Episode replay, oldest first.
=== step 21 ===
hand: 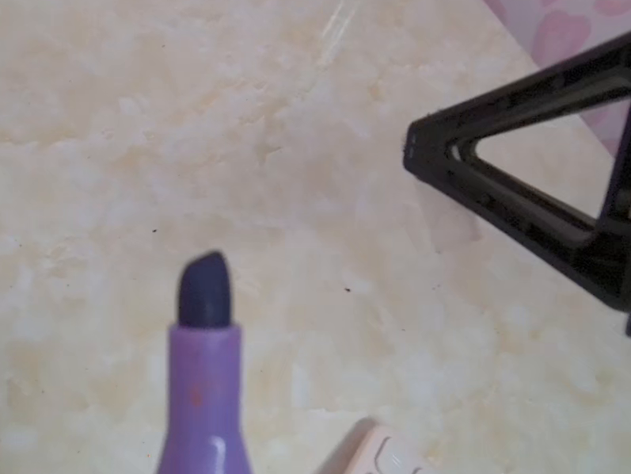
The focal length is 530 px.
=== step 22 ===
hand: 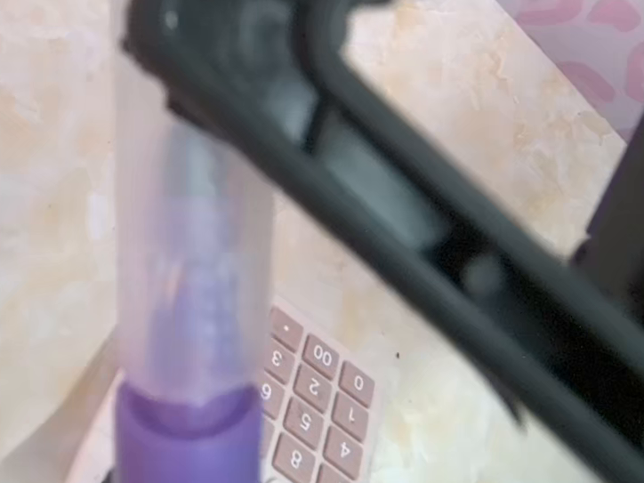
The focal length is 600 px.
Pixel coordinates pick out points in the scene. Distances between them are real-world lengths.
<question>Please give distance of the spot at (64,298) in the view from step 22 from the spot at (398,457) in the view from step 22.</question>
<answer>18.1 centimeters</answer>
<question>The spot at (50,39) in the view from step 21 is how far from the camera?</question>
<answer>35.1 centimeters</answer>
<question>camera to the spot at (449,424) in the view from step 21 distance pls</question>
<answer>34.3 centimeters</answer>
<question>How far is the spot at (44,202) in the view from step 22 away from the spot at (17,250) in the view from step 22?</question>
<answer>2.6 centimeters</answer>
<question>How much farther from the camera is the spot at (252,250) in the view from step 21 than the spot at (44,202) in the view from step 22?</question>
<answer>7.7 centimeters</answer>
